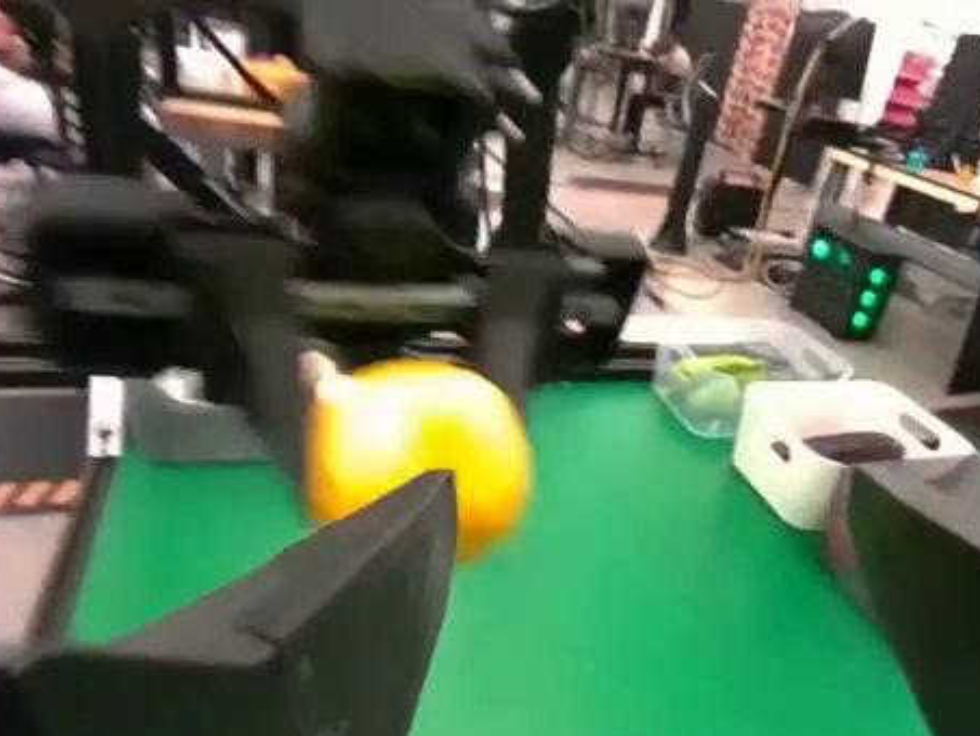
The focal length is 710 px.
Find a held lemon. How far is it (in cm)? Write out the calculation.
Location: (422, 442)
Endpoints: (306, 453), (530, 463)
Apparent size = sqrt((530 - 306)^2 + (463 - 453)^2) = 224 px
Physical size ≈ 4.9 cm
Distance from the camera = focal length * physical size / apparent size = 710 * 4.9 / 224 = 15.5 cm
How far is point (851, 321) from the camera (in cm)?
363.3
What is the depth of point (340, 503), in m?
0.143
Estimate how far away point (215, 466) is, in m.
0.602
